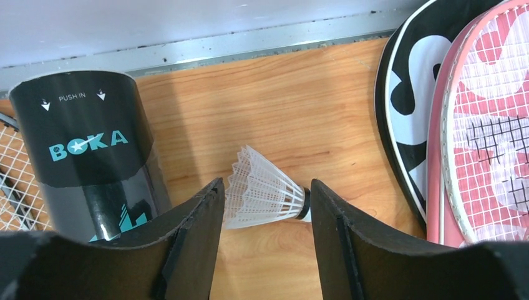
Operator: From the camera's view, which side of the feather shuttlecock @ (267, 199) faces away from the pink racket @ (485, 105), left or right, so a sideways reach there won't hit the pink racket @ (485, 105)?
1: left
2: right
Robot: 1
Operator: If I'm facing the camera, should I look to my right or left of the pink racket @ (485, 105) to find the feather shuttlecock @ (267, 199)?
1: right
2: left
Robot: 1
